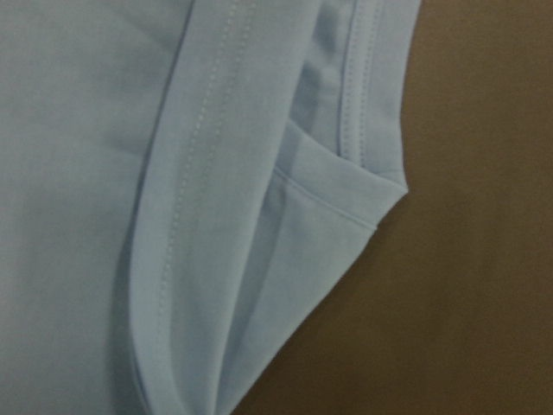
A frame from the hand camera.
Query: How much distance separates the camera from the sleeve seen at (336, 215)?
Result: 15 cm
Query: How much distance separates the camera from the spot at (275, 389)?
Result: 14 cm
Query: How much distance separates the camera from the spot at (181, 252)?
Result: 14 cm
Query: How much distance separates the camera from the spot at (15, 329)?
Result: 13 cm
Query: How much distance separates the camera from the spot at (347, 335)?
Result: 15 cm
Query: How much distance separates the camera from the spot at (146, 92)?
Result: 14 cm
